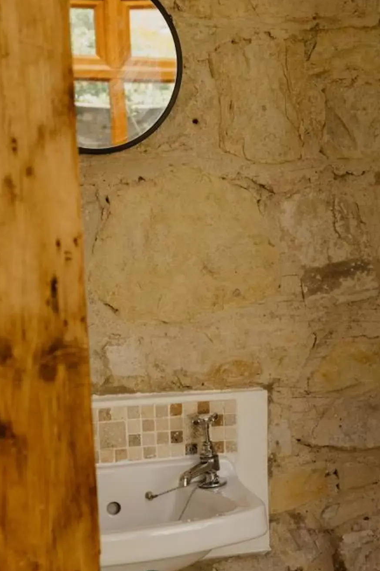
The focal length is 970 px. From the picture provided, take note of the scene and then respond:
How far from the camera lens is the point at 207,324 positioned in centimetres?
196

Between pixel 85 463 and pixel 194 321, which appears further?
pixel 194 321

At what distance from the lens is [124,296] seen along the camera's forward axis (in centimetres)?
193

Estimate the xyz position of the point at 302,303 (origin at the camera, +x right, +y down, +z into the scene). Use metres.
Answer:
(0.23, 0.04, 2.00)

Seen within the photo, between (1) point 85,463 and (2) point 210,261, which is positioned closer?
(1) point 85,463

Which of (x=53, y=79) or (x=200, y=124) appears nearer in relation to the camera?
(x=53, y=79)

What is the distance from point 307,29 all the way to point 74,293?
125 centimetres

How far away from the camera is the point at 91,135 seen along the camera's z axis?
1.88 m

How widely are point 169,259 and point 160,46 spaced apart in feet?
1.32

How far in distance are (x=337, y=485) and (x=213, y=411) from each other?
0.33m

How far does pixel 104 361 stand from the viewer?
192 centimetres

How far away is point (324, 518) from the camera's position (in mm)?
2027

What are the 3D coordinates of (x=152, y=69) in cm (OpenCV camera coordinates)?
(-7, -41, 190)

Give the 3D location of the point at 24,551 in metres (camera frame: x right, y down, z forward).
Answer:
(-0.15, 0.24, 0.87)

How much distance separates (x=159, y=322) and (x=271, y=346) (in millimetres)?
237

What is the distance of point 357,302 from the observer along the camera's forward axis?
2.03 m

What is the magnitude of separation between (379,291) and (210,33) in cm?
62

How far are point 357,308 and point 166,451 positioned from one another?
0.50 meters

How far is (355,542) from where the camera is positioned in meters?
2.04

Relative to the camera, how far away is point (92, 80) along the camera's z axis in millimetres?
1883

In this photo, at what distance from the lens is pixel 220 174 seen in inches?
77.1
